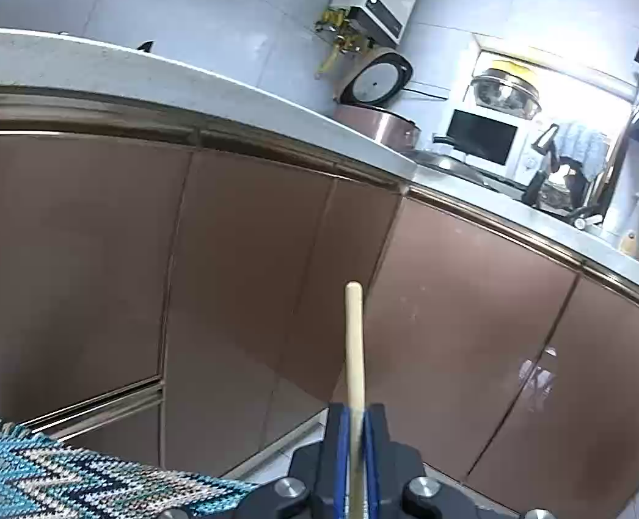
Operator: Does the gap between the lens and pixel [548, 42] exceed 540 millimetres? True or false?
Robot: true
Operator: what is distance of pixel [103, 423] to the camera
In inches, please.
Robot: 15.4 inches
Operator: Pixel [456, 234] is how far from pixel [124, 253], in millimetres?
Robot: 697 millimetres
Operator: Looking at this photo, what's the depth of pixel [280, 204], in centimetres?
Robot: 54.9 centimetres
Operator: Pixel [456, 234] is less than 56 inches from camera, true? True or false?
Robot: true
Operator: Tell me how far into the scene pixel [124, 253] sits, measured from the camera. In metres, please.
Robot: 0.363 metres
